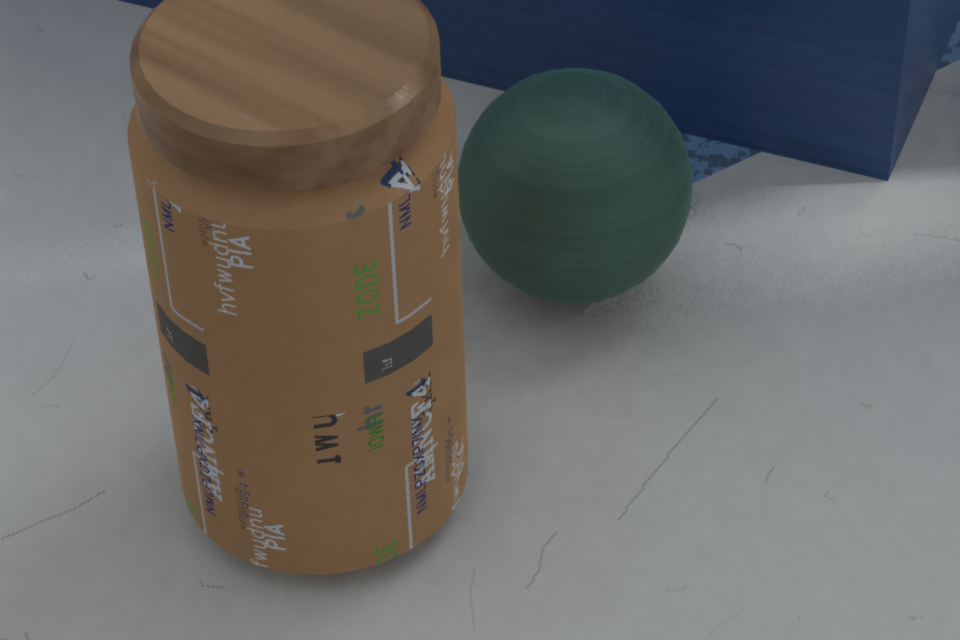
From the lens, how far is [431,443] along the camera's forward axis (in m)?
0.512

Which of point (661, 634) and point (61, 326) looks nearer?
point (661, 634)

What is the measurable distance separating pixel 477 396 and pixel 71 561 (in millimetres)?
103

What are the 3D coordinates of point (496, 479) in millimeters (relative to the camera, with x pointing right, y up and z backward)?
(4, -36, -550)

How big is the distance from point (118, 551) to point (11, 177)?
0.137 meters

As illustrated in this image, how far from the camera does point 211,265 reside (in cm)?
46.5

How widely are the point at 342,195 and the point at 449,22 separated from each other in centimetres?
19.8

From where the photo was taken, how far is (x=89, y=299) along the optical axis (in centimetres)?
59.7

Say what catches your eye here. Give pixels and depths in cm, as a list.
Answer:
- ball [574,185]: 55.2 cm

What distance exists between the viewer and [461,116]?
646 mm

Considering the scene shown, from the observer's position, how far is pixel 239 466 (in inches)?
19.84

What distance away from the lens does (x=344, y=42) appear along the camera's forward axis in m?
0.463

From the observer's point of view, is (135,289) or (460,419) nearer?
(460,419)

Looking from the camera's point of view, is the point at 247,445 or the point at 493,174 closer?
the point at 247,445

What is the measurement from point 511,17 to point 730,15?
6.2 centimetres

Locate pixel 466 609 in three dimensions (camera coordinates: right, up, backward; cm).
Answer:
(-0.3, -6.3, -52.2)

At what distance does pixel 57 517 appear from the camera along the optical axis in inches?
21.44

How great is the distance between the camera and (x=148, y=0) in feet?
2.241
